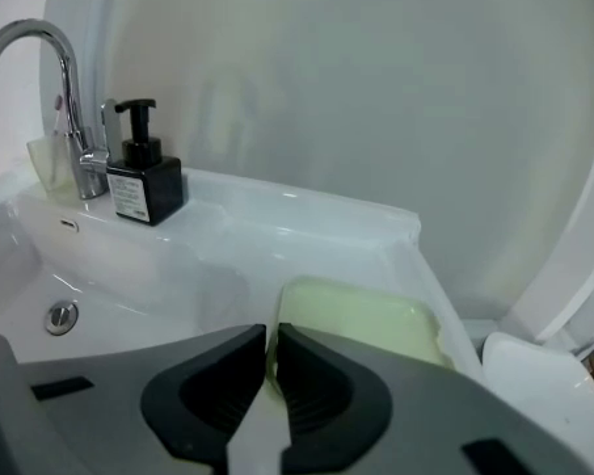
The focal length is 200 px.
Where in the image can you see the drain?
[60, 318]

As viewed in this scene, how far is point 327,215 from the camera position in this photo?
0.899 ft

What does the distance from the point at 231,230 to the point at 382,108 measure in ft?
1.132

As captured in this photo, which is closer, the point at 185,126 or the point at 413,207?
the point at 185,126

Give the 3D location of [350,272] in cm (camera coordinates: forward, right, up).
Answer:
(23.6, 6.5, -4.2)

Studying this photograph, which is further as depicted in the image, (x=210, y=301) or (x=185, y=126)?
(x=185, y=126)

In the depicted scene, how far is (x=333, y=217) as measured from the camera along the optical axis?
275mm

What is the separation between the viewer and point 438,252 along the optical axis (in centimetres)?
47.3

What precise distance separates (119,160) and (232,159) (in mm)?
237

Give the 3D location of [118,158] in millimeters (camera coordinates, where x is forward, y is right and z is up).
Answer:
(197, -243, 109)

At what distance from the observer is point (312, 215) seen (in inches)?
10.74

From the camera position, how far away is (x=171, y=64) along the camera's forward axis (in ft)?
0.909

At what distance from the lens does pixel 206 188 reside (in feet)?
0.851

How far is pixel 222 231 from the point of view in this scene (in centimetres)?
23.9

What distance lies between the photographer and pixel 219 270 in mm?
202

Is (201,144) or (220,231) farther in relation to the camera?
(201,144)

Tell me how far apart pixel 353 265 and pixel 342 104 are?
289 mm

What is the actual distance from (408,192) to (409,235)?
163 mm
